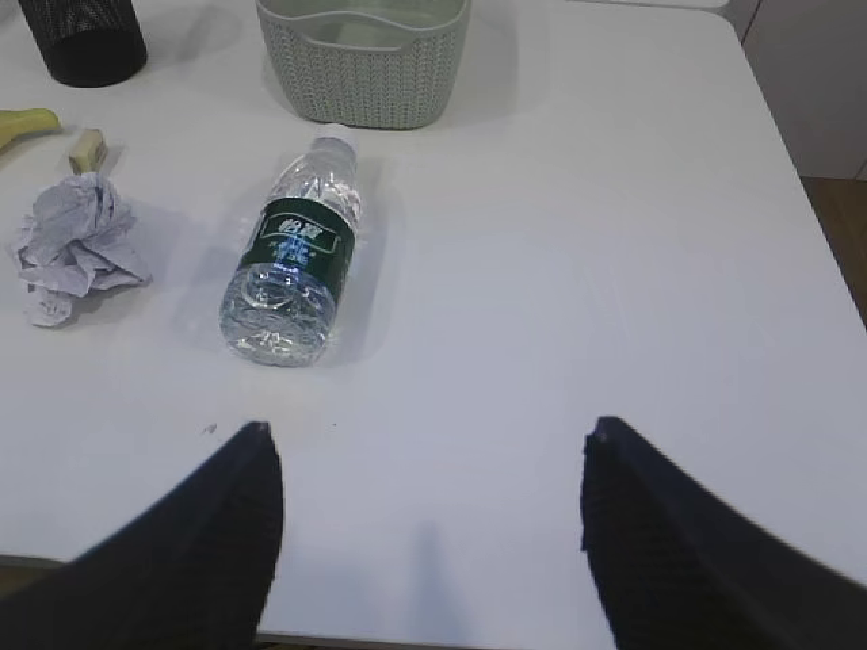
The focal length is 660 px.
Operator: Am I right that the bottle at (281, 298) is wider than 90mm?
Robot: nope
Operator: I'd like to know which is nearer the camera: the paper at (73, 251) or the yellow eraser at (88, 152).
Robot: the paper
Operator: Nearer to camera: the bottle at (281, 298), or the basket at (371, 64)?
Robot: the bottle
